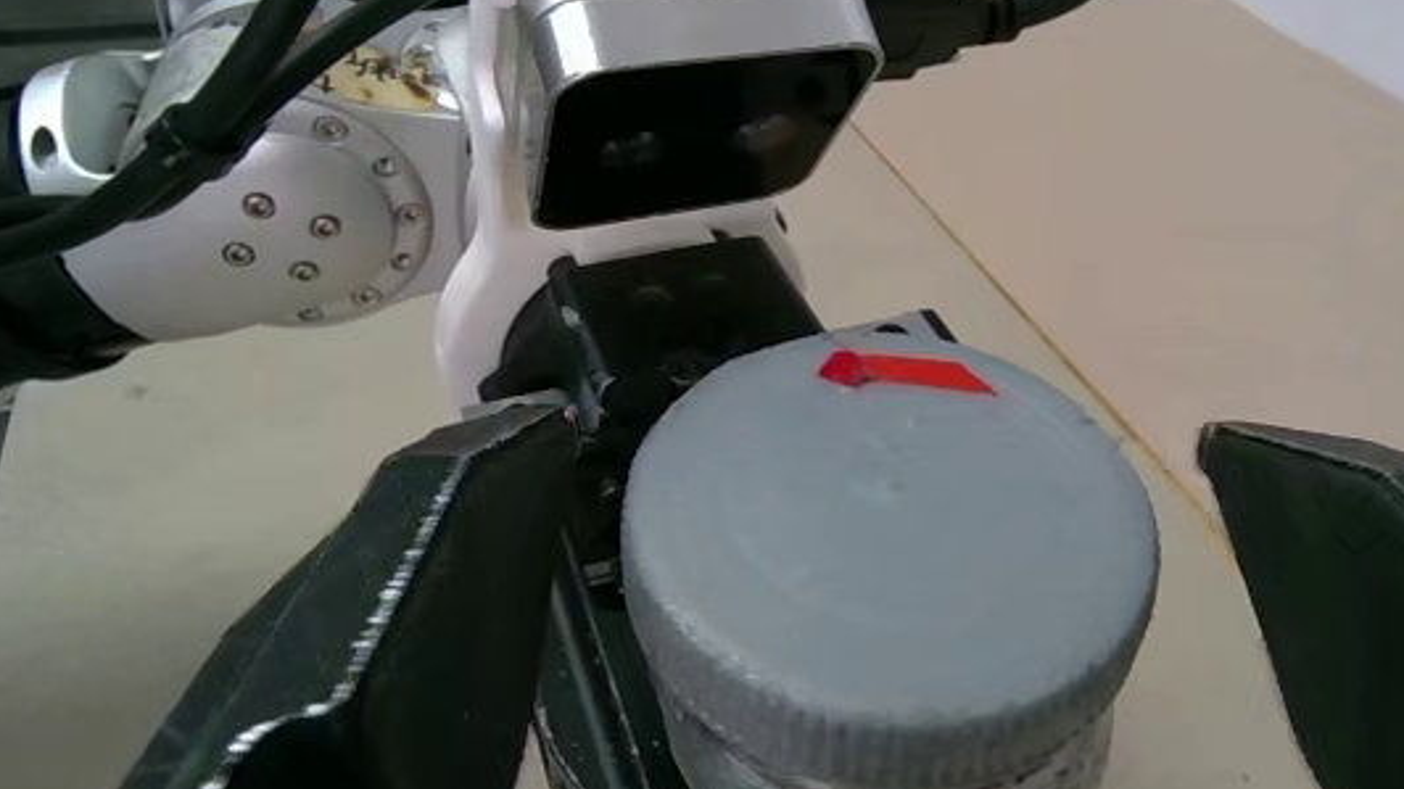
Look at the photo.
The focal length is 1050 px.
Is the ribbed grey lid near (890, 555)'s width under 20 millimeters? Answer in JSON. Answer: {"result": false}
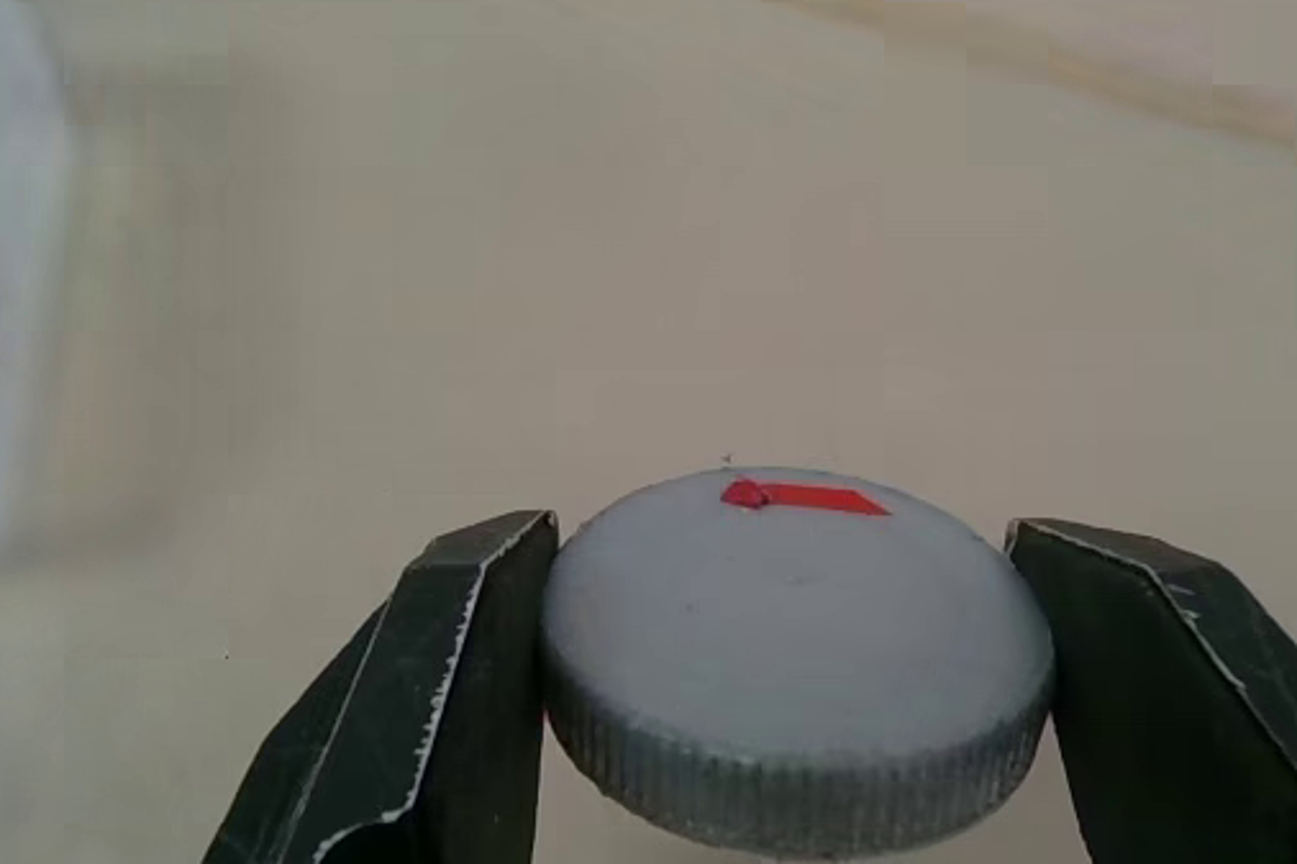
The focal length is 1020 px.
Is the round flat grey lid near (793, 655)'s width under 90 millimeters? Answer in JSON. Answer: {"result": true}
